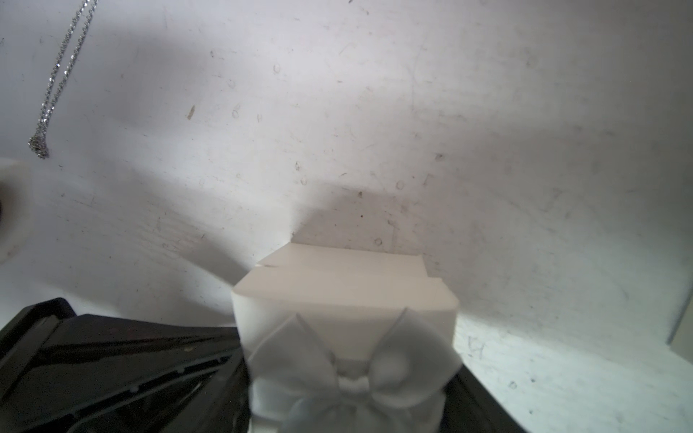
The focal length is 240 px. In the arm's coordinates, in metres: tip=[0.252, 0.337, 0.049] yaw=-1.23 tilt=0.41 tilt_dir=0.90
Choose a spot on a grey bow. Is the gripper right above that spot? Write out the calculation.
Grey bow: at (412, 364)
Spot straight below the gripper: (346, 352)
Offset right in the image ≈ 0.023 m
Offset up in the image ≈ 0.013 m (measured in the arm's xy plane; from this camera angle, the point appears below the landing spot)
Image right, in the arm's axes = (cos(yaw), sin(yaw)) = (cos(-1.23), sin(-1.23)) = (0.334, -0.942)
Image up, in the arm's axes = (-sin(yaw), cos(yaw)) = (0.942, 0.334)
Move = offset right × image right + offset up × image up = 0.023 × (0.334, -0.942) + 0.013 × (0.942, 0.334) = (0.020, -0.017) m
Goal = tip + move = (0.252, 0.337) + (0.020, -0.017) = (0.272, 0.320) m
Distance to move = √(0.020² + (-0.017)²) = 0.026 m
Lined up (within 0.02 m)? 0.026 ≥ 0.02, so no
